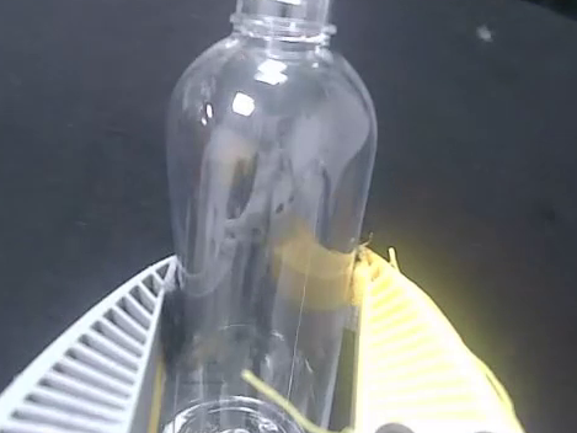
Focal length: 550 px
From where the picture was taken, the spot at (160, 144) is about 11 inches away.
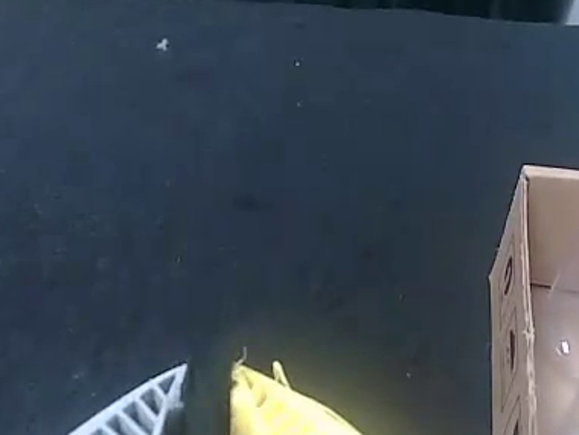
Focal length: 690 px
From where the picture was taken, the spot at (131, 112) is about 16 inches away.
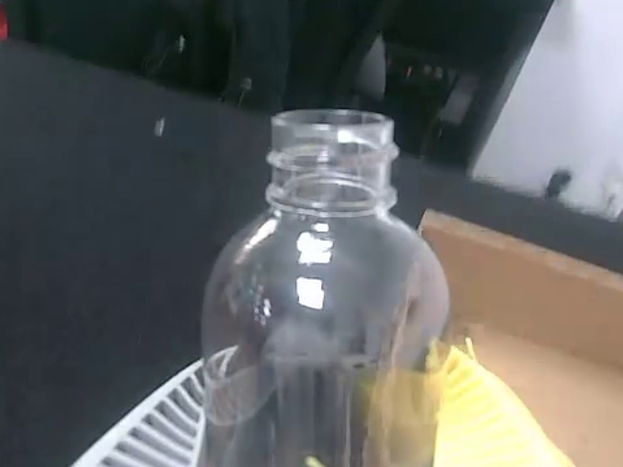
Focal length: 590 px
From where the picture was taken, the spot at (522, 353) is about 14 inches away.
